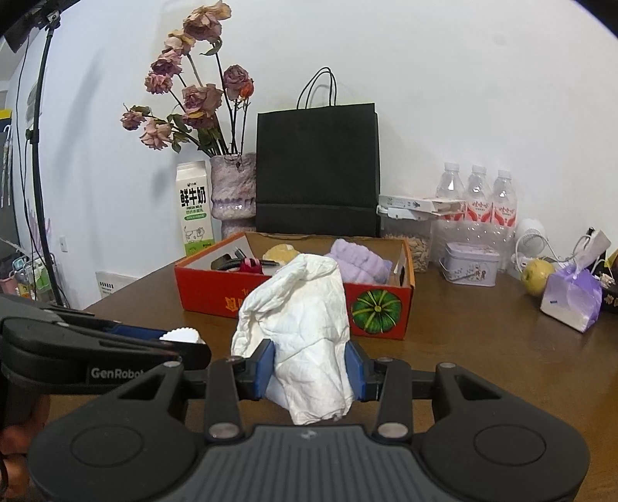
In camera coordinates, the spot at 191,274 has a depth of 37.9 cm.
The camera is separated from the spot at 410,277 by 32.7 cm.
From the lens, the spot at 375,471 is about 4.4 cm away.
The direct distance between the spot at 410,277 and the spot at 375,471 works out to 30.5 cm.
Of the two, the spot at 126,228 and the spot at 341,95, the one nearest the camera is the spot at 341,95.
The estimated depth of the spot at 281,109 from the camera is 60.7 cm.
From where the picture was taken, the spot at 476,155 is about 50.6 cm away.
